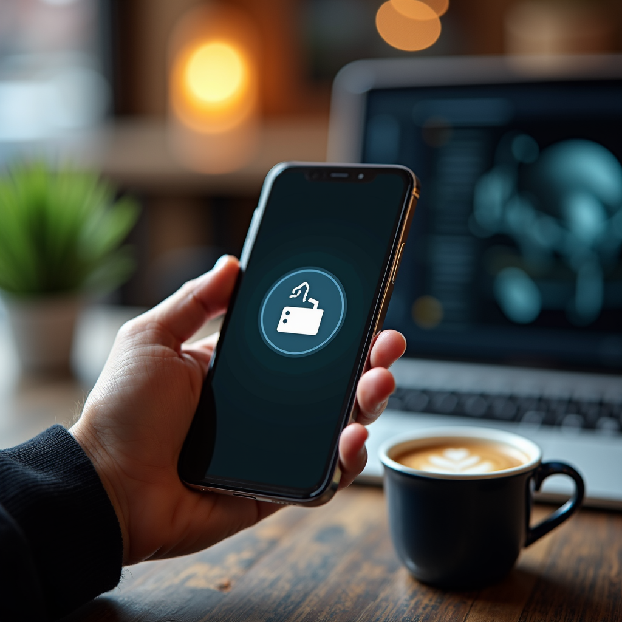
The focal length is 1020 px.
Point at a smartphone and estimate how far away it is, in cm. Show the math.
Location: (298, 331)
Edge pixels: (240, 495), (358, 164)
Size in the image = sqrt((358 - 240)^2 + (495 - 164)^2) = 351 px
Physical size: about 16.0 cm
Depth = focal length * physical size / size in the image = 1020 * 16.0 / 351 = 46.5 cm
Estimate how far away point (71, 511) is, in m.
0.409
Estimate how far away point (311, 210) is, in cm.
49.5
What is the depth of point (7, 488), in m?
0.402
